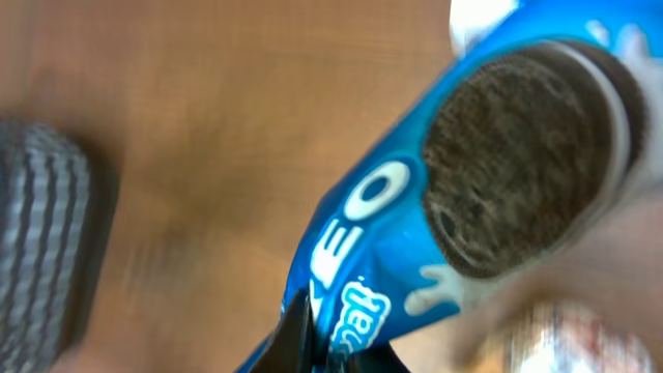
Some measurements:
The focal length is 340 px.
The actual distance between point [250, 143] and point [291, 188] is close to seven centimetres.
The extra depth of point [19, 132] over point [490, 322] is seventeen centimetres.
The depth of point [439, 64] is twenty-seven centimetres.
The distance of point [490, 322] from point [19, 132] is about fifty-seven centimetres.
